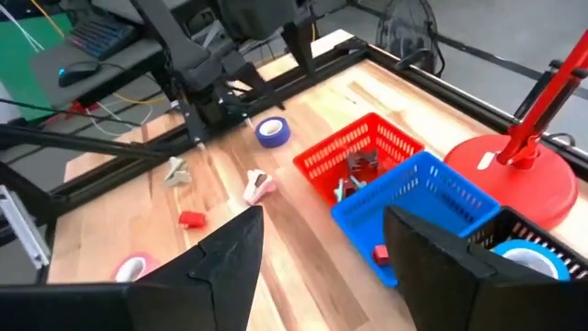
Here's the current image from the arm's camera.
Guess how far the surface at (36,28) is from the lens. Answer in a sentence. It's 2705 mm away.
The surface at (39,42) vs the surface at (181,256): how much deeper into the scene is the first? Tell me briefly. Looks like 2679 mm.
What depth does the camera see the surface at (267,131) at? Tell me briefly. Roughly 570 mm from the viewpoint.
